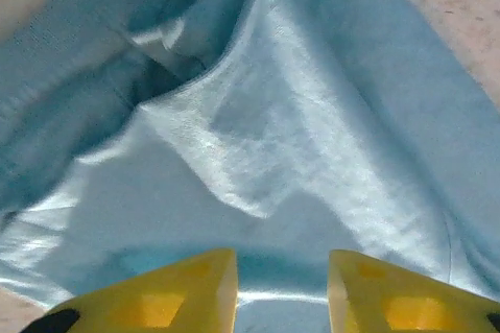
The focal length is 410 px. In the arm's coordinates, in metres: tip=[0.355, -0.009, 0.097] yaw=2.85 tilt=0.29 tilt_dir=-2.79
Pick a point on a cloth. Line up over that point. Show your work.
Cloth: at (229, 81)
Spot straight below the gripper: (240, 152)
Error right in the picture ≈ -0.004 m
Error up in the picture ≈ 0.029 m
Picture right, in the arm's axes = (cos(yaw), sin(yaw)) = (cos(2.85), sin(2.85)) = (-0.958, 0.287)
Picture up, in the arm's axes = (-sin(yaw), cos(yaw)) = (-0.287, -0.958)
Move = error right * picture right + error up * picture up = -0.004 * (-0.958, 0.287) + 0.029 * (-0.287, -0.958) = (-0.004, -0.029) m
Goal = tip + move = (0.355, -0.009) + (-0.004, -0.029) = (0.351, -0.038) m
Distance to move = sqrt((-0.004)^2 + (-0.029)^2) = 0.029 m
Lined up to begin with (within 0.02 m)? 0.029 >= 0.02, so no
